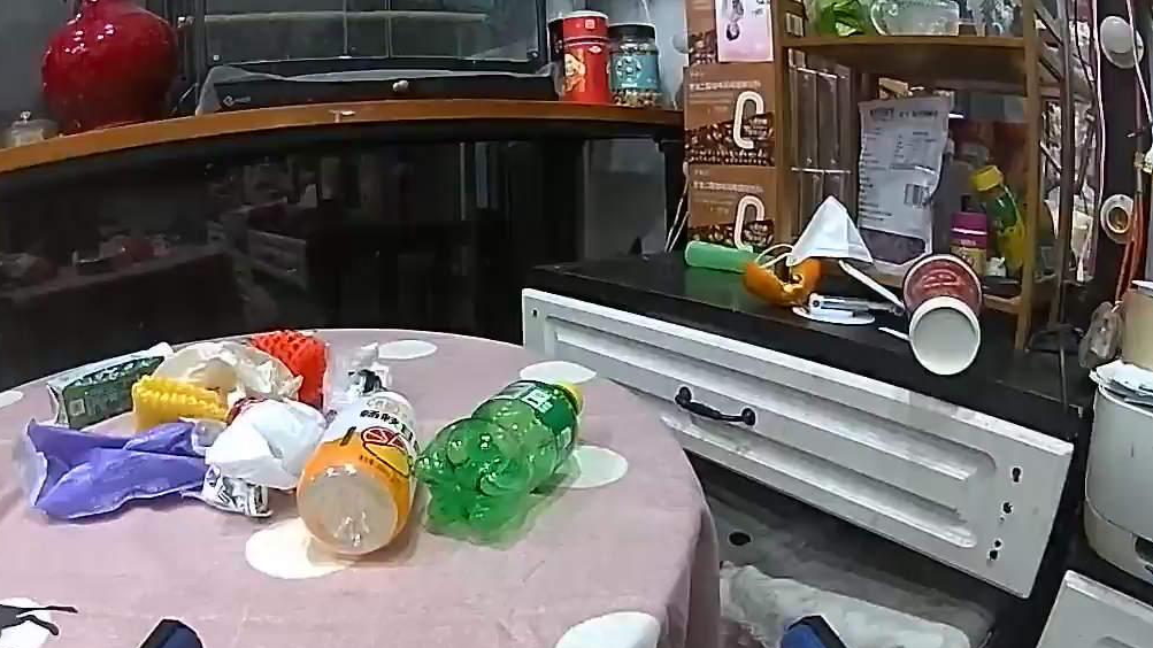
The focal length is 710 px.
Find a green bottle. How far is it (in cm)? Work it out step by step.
Location: (479, 468)
Edges: (473, 412), (528, 494)
Span in pixels = sqrt((528 - 473)^2 + (494 - 412)^2) = 99 px
True span ≈ 5.4 cm
Depth = focal length * true span / span in pixels = 710 * 5.4 / 99 = 38.7 cm
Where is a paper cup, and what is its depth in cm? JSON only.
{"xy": [939, 286], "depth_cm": 51.5}
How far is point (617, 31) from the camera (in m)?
1.034
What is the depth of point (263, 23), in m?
0.857
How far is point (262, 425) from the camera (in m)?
0.401
